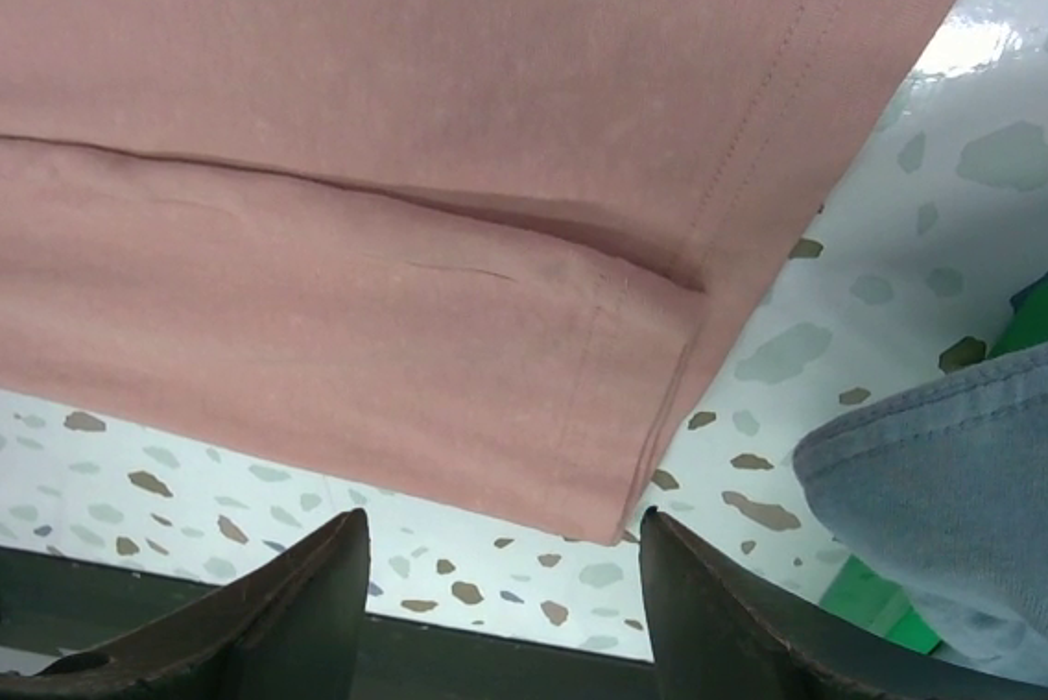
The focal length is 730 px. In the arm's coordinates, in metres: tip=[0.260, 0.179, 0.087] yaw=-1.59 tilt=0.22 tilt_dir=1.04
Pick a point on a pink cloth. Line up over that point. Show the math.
Pink cloth: pixel (440, 239)
Spot straight below the gripper: (555, 316)
Offset right in the picture ≈ -0.033 m
Offset up in the picture ≈ 0.018 m
Picture right, in the arm's axes = (cos(yaw), sin(yaw)) = (cos(-1.59), sin(-1.59)) = (-0.019, -1.000)
Picture up, in the arm's axes = (-sin(yaw), cos(yaw)) = (1.000, -0.019)
Move = offset right * picture right + offset up * picture up = -0.033 * (-0.019, -1.000) + 0.018 * (1.000, -0.019) = (0.019, 0.033) m
Target = tip + move = (0.260, 0.179) + (0.019, 0.033) = (0.279, 0.212) m
Distance to move = sqrt(0.019^2 + 0.033^2) = 0.038 m
Lined up before the move (within 0.02 m)? 0.038 >= 0.02, so no
